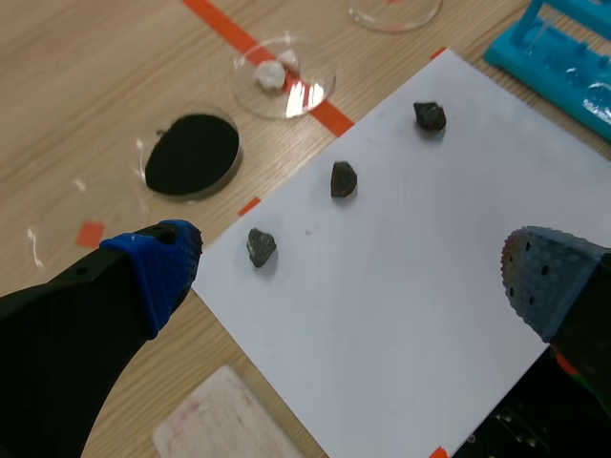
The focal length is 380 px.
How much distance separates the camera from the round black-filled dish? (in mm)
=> Somewhere near 298 mm.
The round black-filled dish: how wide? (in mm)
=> It's about 76 mm across.
